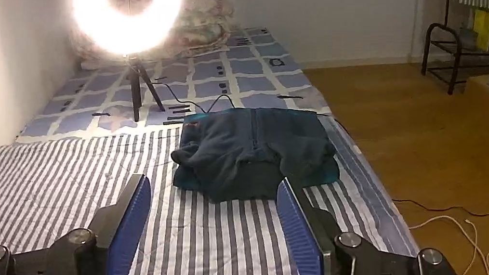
The garment at (233, 153) to the clothes rack at (455, 64), how far?
A) 86 cm
B) 319 cm
C) 165 cm
C
If you measured the garment at (233, 153) with a tape, what would you get along its longest side?
A) 8 cm
B) 13 cm
C) 20 cm
D) 31 cm
D
Compare the depth of the clothes rack at (455, 64) and the garment at (233, 153); which is closer to the camera?
A) the garment
B) the clothes rack
A
